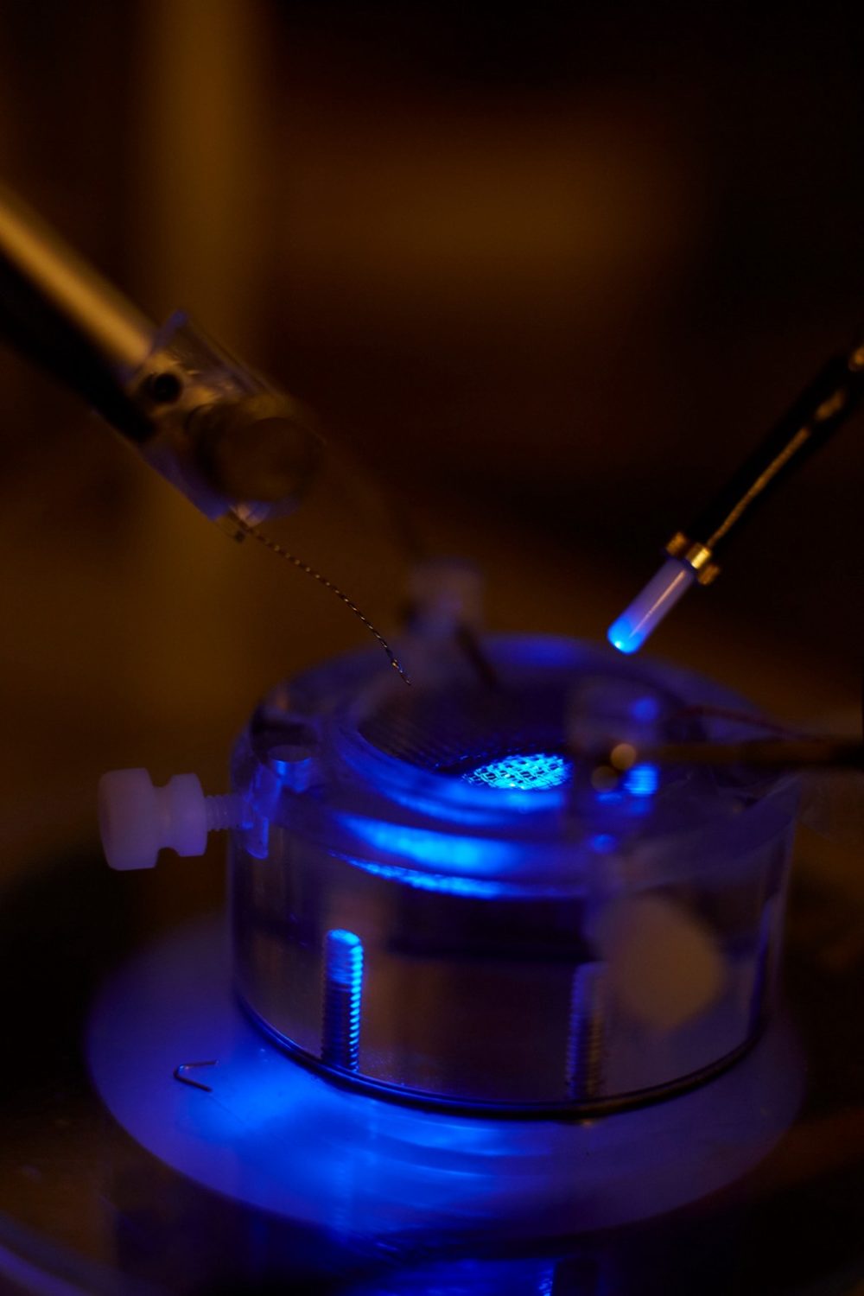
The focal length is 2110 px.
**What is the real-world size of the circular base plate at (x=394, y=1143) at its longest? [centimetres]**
Approximately 4.6 cm.

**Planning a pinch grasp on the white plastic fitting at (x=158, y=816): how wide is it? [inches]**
Approximately 0.3 in.

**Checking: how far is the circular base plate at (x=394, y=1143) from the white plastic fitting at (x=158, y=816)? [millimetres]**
Approximately 29 mm.

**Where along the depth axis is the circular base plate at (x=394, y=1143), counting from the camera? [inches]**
Approximately 5.7 in.

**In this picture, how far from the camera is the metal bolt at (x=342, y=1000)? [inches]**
Approximately 5.8 in.

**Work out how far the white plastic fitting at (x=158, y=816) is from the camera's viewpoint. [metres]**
Approximately 0.154 m.

